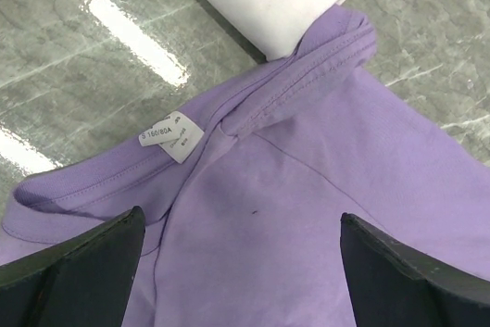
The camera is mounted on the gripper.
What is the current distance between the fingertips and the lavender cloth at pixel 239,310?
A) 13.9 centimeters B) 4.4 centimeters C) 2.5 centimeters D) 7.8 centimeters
A
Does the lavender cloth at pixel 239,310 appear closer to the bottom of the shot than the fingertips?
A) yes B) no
A
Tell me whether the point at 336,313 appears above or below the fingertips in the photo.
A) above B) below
B
